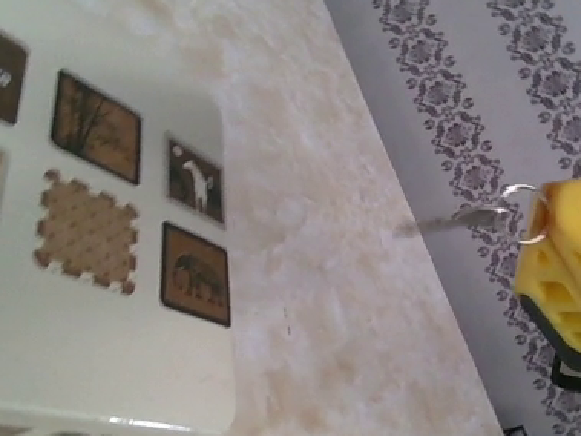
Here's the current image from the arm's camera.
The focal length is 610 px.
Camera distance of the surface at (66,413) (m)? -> Maybe 0.189 m.
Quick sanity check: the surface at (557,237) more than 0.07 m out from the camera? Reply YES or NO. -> YES
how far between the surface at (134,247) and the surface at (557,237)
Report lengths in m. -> It comes to 0.156 m.
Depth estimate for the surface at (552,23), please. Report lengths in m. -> About 0.693 m.
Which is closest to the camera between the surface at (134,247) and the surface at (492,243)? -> The surface at (134,247).
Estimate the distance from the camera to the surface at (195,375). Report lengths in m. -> Somewhere near 0.235 m.
